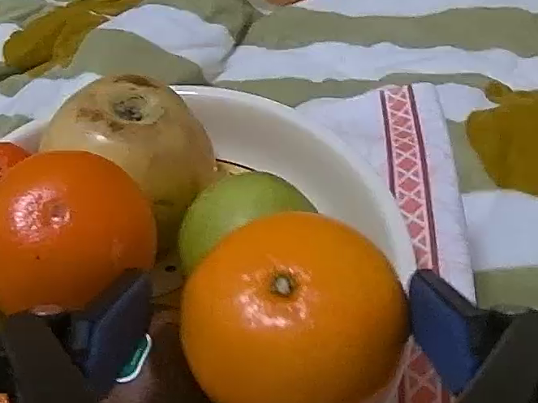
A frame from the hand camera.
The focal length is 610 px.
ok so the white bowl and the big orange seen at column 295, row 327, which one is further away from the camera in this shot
The white bowl, by depth.
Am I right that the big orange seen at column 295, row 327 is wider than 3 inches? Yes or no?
No.
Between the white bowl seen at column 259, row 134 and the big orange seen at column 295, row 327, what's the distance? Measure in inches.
My estimate is 6.0 inches.
